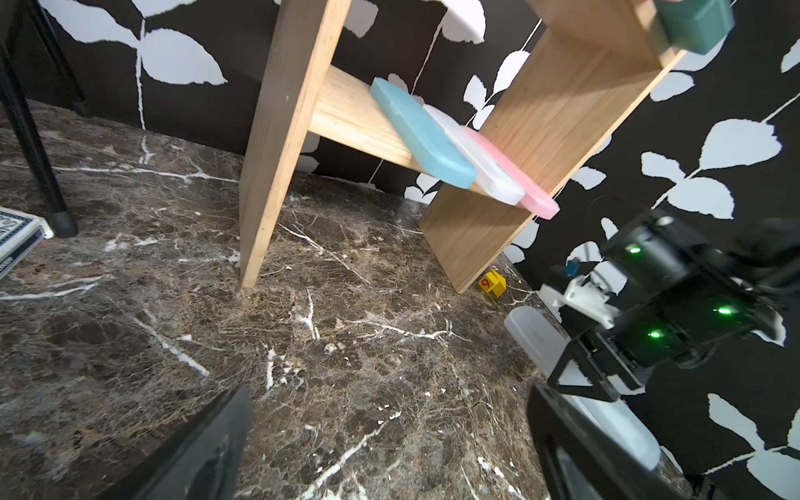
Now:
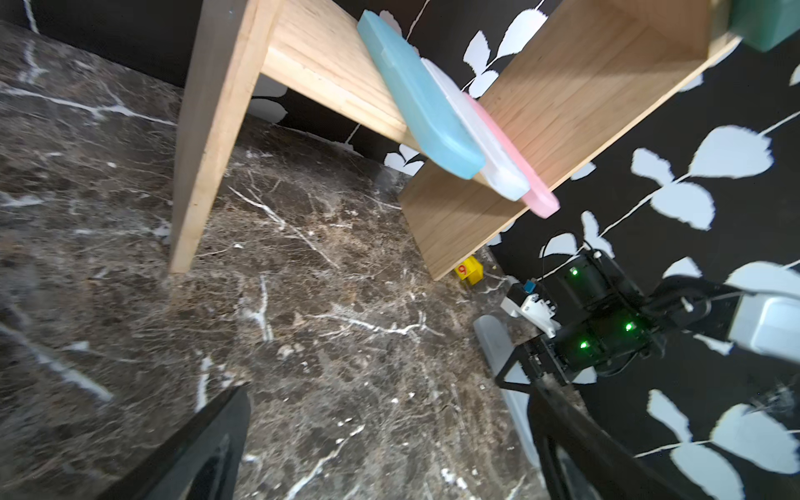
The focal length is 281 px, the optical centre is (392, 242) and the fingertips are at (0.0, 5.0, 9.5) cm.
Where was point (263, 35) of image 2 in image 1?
[309, 107]
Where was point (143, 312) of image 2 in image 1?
[225, 316]
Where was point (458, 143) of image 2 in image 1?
[453, 161]
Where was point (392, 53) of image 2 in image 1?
[397, 105]
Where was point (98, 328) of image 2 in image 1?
[197, 325]
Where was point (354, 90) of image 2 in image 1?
[370, 134]
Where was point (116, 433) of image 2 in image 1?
[213, 398]
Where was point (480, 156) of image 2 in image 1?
[472, 169]
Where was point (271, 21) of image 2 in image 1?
[314, 98]
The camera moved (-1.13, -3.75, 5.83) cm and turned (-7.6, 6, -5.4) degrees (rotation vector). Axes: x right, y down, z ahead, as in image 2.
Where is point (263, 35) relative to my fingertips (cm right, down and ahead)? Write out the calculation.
Same point in image 1: (309, 107)
Lens distortion: small
Without the rotation = (309, 107) rotated by (7.6, -6, 5.4) degrees = (284, 42)
Disparity in x = 284 - 263 = 21 px
Pixels from centre = 284 - 392 = -108 px
Depth = (focal length * move right - pixels from centre * move ahead) / disparity = (281 * (-1.13) - (-108) * 5.83) / 21 = (-317.53 - (-629.64)) / 21 = 312.11 / 21 = 14.9 cm
Right of the camera: about -6.9 cm
Down from the camera: about -10.3 cm
From the fingertips = (right, down, depth) - fingertips = (-6.9, -10.3, 14.9) - (0.0, 5.0, 9.5) = (-6.9, -15.3, 5.4) cm
Between the fingers? no
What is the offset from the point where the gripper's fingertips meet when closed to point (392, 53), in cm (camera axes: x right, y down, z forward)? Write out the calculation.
Same point in image 1: (397, 105)
Lens distortion: small
Without the rotation = (397, 105) rotated by (7.6, -6, 5.4) degrees = (383, 55)
Disparity in x = 383 - 392 = -9 px, too small to triangulate
Estimated depth: about 25.6 cm
Right of the camera: about 0.0 cm
Down from the camera: about -16.2 cm
From the fingertips = (right, down, depth) - fingertips = (0.0, -16.2, 25.6) - (0.0, 5.0, 9.5) = (0.0, -21.2, 16.1) cm
Between the fingers? no
